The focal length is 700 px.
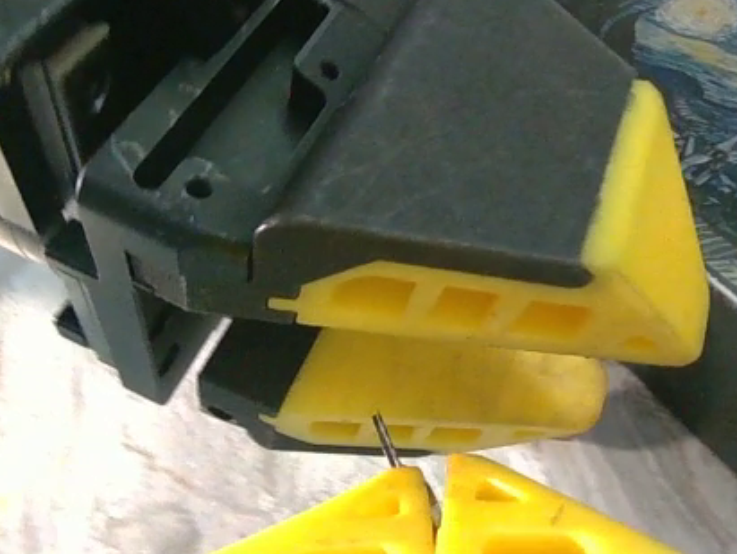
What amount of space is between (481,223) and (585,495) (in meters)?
0.196

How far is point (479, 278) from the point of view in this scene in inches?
3.11

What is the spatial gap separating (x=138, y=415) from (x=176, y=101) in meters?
0.234

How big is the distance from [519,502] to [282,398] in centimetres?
5.8

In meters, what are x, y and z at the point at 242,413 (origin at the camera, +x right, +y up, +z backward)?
(-0.023, -0.025, -0.132)

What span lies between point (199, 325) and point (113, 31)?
5.9 cm

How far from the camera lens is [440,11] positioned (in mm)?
91

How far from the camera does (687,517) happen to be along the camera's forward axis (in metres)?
0.233

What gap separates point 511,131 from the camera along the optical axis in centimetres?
8.4

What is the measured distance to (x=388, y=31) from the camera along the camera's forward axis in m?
0.096

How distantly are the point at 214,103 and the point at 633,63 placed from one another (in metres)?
0.196

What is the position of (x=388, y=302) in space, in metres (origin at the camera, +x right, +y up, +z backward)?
(0.003, -0.003, -0.087)

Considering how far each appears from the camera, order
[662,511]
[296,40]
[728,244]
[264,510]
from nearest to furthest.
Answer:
1. [296,40]
2. [728,244]
3. [662,511]
4. [264,510]

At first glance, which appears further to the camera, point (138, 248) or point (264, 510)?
point (264, 510)

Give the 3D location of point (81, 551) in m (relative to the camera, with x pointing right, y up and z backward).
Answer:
(-0.103, -0.098, -0.266)

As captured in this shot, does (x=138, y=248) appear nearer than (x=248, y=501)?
Yes

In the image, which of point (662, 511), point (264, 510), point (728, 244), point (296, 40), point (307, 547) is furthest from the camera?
point (264, 510)

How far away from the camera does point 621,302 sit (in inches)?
3.23

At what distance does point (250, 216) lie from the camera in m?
0.079

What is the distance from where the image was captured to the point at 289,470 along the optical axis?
26.8 cm

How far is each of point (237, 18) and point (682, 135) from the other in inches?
6.79

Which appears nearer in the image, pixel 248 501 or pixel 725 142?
pixel 725 142

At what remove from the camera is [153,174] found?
0.269 ft
